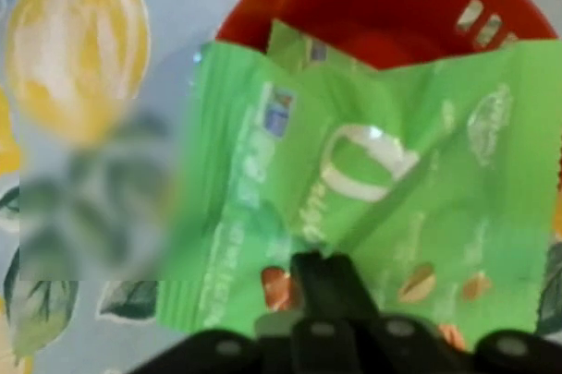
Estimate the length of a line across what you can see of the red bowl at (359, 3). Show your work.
Actual span ~ 9.8 cm
Opposite edges: (237, 3), (533, 3)
Apparent span = 533 - 237 = 296 px
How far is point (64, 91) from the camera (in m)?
0.31
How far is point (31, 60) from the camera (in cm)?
31.2
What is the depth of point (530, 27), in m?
0.23
